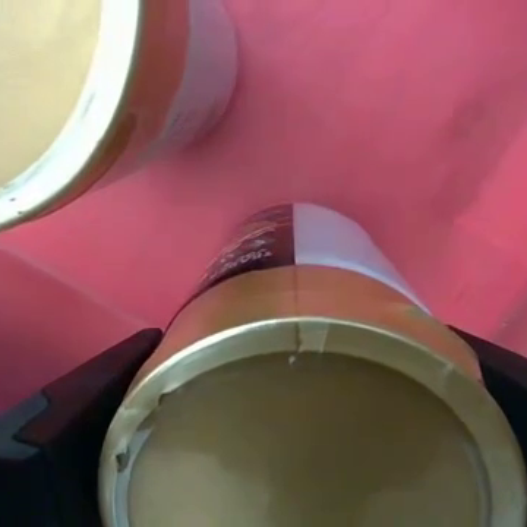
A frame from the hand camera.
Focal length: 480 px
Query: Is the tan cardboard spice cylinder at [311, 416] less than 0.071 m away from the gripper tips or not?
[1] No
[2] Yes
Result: [2] Yes
